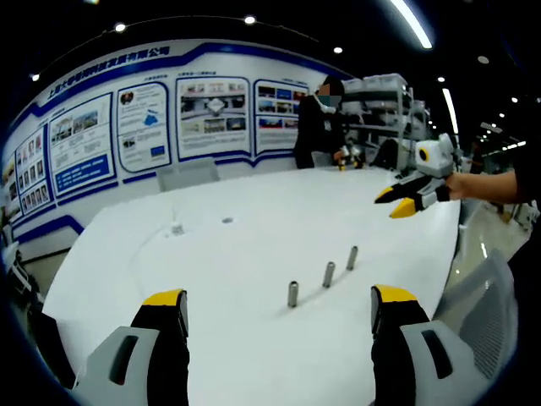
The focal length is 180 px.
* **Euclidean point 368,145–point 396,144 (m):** 0.61
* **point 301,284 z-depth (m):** 0.32
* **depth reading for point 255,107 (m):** 2.12
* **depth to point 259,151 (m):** 2.38
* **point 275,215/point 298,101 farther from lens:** point 298,101
